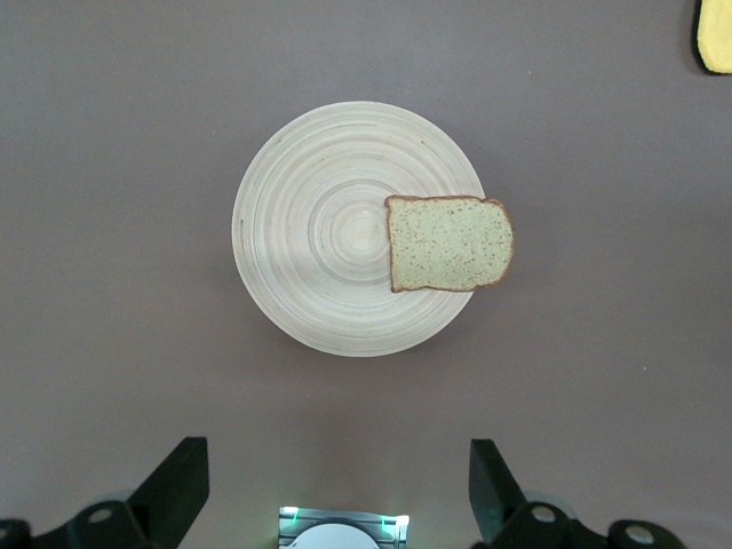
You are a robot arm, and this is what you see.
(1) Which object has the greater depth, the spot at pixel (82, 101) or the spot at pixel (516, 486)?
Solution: the spot at pixel (82, 101)
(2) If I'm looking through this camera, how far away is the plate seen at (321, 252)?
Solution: about 21.6 inches
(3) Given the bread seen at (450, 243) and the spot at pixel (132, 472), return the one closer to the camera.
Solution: the bread seen at (450, 243)
